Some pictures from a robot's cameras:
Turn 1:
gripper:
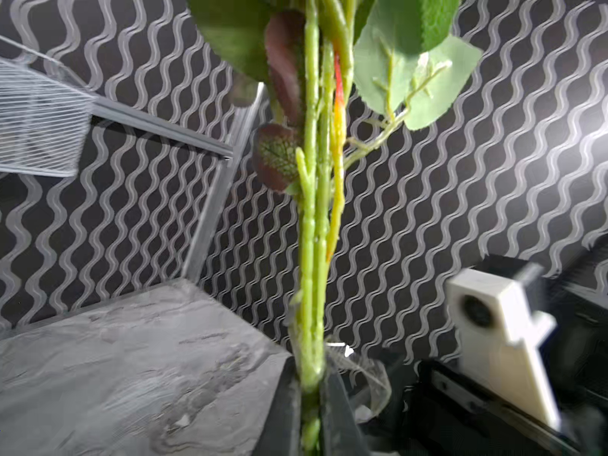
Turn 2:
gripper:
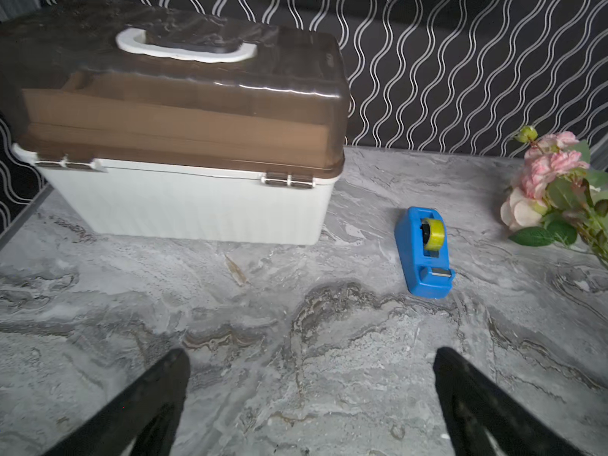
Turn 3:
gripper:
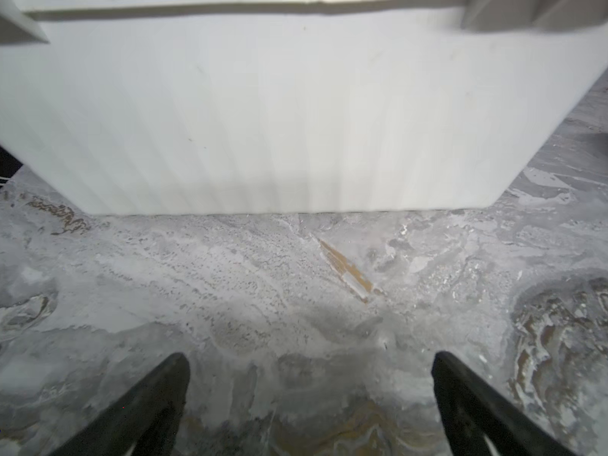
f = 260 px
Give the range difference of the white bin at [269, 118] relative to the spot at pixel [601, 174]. About -76 mm.
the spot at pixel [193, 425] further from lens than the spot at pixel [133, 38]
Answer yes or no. yes
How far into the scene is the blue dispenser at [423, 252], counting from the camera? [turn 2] I'd estimate 348 mm.
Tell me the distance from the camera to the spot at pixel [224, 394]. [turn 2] Estimated at 263 mm.
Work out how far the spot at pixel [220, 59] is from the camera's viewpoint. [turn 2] Looks like 231 mm.
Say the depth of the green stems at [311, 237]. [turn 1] Roughly 76 mm.
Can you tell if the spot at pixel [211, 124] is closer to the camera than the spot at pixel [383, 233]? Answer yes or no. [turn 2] yes
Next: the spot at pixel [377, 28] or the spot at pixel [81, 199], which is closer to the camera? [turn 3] The spot at pixel [377, 28] is nearer the lens.
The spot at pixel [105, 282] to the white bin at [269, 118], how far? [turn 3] Roughly 145 mm in a straight line.
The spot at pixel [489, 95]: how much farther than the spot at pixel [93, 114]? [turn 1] The spot at pixel [489, 95] is farther by 76 mm.
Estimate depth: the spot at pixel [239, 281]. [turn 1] Roughly 775 mm.
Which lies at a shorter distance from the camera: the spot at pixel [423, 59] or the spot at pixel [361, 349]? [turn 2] The spot at pixel [361, 349], it seems.
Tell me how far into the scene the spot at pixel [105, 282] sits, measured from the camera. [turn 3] Estimated at 169 mm.
